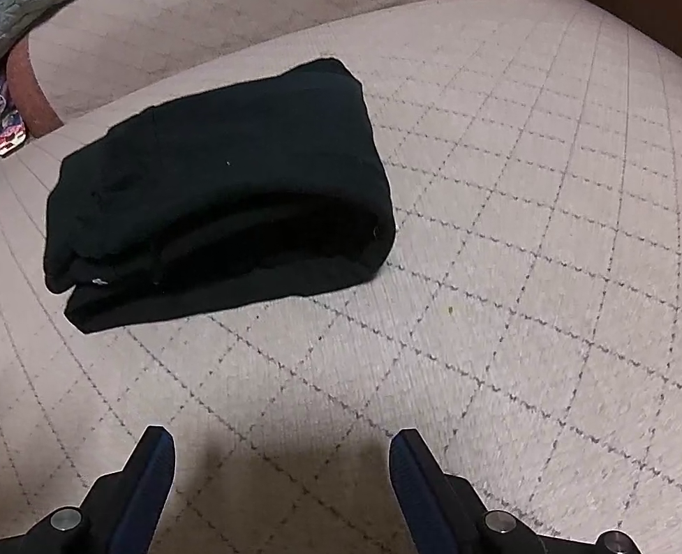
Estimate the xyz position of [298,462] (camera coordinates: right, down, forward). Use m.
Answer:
(-0.015, 0.069, 0.149)

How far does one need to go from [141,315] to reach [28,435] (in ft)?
0.318

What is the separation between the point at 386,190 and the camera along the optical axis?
17.7 centimetres

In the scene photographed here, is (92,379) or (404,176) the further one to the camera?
(404,176)

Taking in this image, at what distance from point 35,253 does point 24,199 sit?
0.495ft

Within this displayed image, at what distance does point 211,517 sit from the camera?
0.456 ft

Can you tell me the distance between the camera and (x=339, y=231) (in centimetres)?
18.4

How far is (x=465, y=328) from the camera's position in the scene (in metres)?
0.170

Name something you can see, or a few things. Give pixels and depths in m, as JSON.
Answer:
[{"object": "pants", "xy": [218, 191], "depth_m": 0.166}]

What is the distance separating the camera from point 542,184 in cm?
21.5

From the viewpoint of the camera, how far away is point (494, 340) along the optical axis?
16.2 centimetres

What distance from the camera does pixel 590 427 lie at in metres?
0.127

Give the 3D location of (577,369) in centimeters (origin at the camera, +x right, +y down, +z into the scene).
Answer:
(9.1, 3.2, 14.3)

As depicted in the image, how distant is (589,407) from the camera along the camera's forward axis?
13.2cm

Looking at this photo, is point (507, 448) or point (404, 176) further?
point (404, 176)

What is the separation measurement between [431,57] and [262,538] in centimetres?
37.7

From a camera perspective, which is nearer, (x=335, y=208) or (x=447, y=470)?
(x=447, y=470)

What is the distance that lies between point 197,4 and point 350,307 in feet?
1.769
